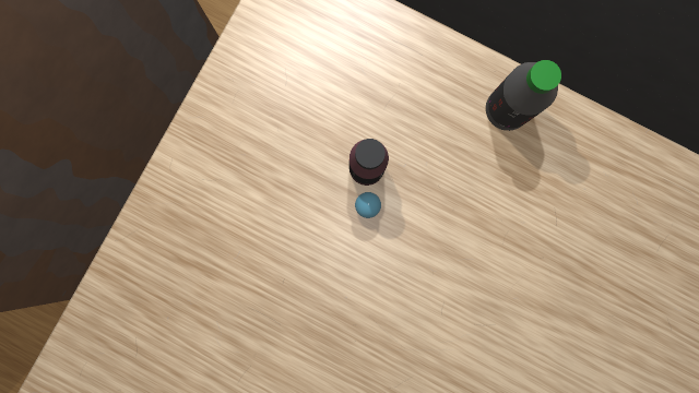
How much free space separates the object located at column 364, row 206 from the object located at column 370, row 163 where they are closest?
9 millimetres

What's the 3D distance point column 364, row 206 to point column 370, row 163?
86 millimetres

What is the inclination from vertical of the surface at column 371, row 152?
90 deg

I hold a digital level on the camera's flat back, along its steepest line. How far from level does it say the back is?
5 deg

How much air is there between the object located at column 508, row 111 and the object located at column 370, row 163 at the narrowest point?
136 millimetres

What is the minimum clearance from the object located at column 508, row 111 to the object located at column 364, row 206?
163 millimetres

